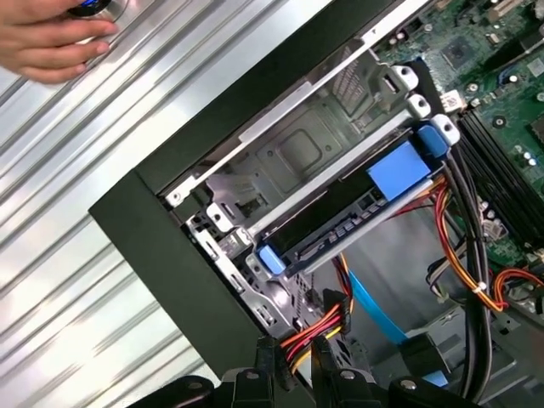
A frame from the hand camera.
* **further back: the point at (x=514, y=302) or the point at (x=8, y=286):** the point at (x=8, y=286)
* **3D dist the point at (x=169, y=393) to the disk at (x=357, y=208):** 128 mm
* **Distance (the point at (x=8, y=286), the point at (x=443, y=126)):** 466 mm
